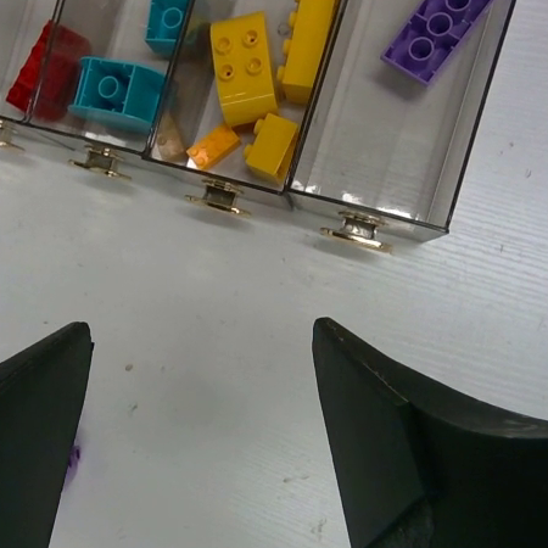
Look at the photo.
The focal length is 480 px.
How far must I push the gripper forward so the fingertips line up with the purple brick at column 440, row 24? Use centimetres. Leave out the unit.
19.3
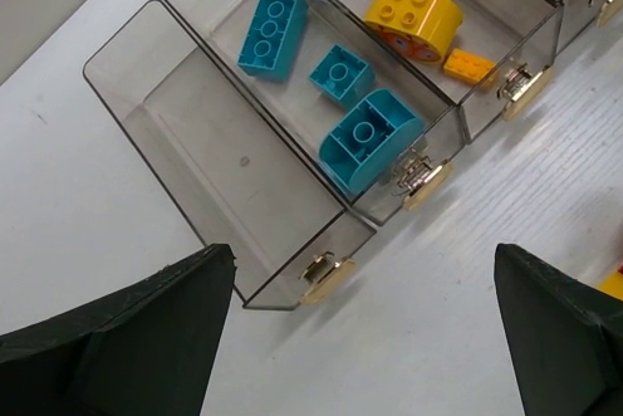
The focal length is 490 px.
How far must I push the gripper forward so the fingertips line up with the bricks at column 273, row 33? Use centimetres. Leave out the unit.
23.5
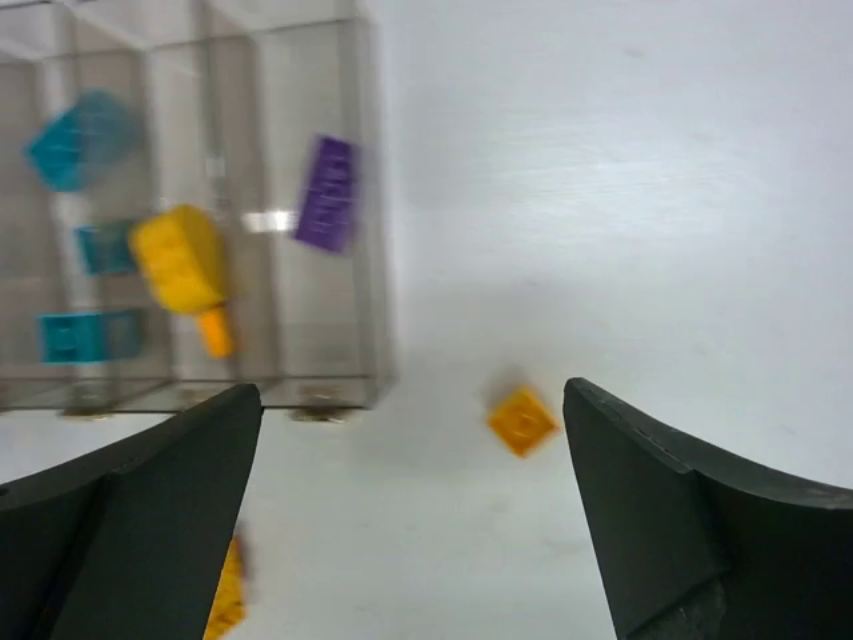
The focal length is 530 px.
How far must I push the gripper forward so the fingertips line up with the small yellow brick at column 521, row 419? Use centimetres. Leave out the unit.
7.4
